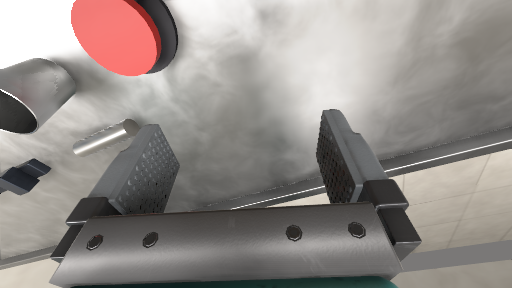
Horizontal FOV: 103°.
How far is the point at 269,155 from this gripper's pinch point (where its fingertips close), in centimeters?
21.3

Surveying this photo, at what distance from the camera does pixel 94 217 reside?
2.76 inches

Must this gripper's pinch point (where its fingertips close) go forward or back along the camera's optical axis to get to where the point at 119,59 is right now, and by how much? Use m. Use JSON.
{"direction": "forward", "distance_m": 0.066}

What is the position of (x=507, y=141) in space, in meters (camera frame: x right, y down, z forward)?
(0.354, -0.004, 0.289)

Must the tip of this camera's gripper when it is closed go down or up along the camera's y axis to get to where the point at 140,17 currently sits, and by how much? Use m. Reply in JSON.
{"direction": "up", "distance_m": 0.105}

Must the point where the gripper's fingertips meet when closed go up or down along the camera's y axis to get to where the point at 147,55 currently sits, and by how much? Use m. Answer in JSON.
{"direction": "up", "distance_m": 0.082}

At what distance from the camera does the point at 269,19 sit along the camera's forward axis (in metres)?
0.207

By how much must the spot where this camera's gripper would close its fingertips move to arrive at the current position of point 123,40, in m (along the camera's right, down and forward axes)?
(-0.112, -0.092, 0.055)

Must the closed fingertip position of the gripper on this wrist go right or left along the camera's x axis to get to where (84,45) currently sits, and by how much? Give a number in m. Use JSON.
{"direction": "left", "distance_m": 0.149}

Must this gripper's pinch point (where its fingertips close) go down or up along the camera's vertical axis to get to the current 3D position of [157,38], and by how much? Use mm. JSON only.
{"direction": "up", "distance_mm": 96}

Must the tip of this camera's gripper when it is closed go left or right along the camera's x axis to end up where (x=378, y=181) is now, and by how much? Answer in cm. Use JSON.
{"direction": "right", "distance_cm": 5.3}

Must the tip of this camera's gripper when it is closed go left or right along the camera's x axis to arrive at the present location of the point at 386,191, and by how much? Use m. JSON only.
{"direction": "right", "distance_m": 0.054}

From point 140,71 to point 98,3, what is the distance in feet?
0.191

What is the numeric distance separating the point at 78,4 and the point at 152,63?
65 millimetres

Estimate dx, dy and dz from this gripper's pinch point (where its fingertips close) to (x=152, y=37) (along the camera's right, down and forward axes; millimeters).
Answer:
(-85, -94, 53)

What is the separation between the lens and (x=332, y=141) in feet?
0.333

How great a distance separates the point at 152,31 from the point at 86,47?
6.6cm

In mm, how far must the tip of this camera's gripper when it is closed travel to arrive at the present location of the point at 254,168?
237

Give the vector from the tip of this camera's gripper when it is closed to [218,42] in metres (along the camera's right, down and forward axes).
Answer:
(-0.032, -0.107, 0.090)

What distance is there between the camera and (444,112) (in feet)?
0.933
